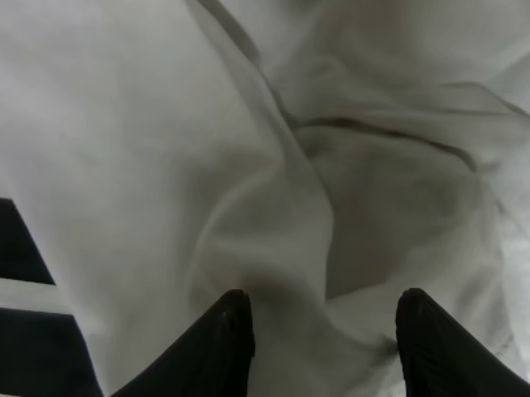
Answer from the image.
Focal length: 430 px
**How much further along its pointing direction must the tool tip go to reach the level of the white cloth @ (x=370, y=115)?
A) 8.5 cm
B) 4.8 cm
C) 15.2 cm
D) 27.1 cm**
B)

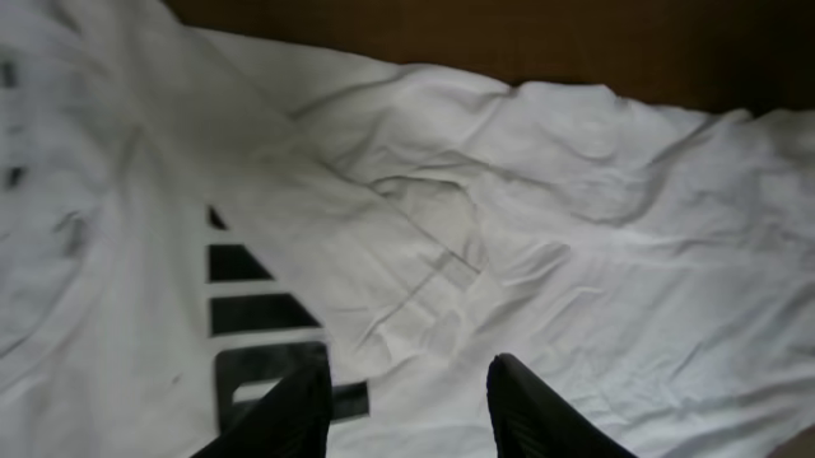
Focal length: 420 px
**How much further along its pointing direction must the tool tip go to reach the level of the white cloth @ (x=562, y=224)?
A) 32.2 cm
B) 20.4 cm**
B)

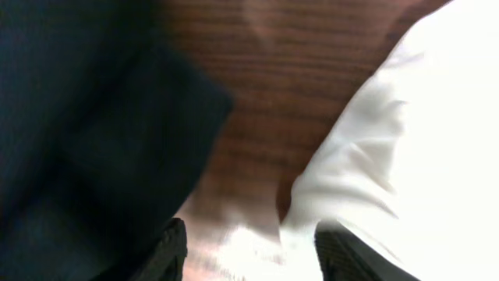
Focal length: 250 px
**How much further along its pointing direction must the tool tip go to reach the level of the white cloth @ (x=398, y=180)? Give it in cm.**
1.6 cm

